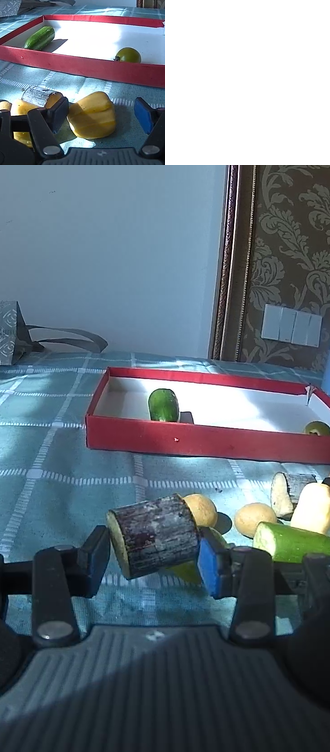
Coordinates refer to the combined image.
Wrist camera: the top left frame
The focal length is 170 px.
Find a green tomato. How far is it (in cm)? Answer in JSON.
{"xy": [129, 55], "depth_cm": 22.7}
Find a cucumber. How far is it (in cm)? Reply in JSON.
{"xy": [40, 41], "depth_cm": 29.4}
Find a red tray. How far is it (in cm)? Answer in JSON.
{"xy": [80, 66], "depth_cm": 22.6}
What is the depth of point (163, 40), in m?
0.33
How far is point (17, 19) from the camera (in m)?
0.53
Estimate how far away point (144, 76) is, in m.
0.20
